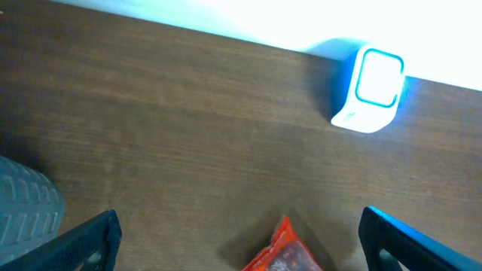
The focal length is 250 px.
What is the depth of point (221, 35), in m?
0.442
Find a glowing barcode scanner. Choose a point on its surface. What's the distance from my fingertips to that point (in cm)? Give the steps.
Where the fingertips would meet: pixel (239, 222), depth ≈ 9.5 cm
Glowing barcode scanner: pixel (372, 76), depth ≈ 38.4 cm
Ahead = object depth − fingertip depth = 38.4 − 9.5 = 28.9 cm
Right of the fingertips ≈ 20.6 cm
Down from the fingertips ≈ -12.8 cm
Total distance = √(ahead² + right² + down²) = √(28.9² + 20.6² + (-12.8)²) = 37.7 cm
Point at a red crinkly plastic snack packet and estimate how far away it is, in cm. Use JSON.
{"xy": [287, 256], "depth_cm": 33.0}
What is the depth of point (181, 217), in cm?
34.9
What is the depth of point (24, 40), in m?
0.374
